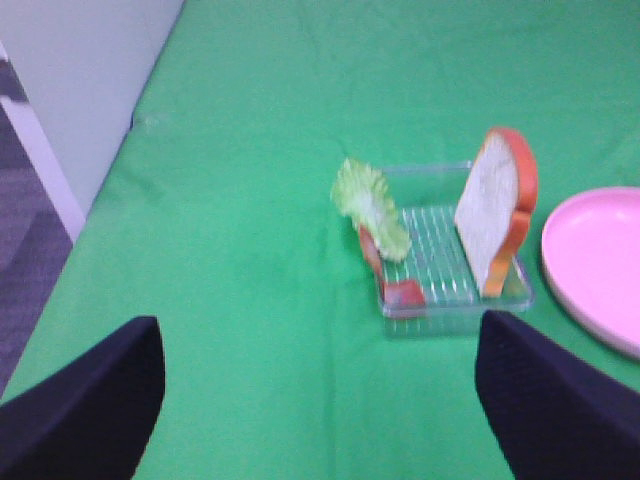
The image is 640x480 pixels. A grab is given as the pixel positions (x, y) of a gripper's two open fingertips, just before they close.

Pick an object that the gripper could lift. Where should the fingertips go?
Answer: [[330, 239], [417, 244]]

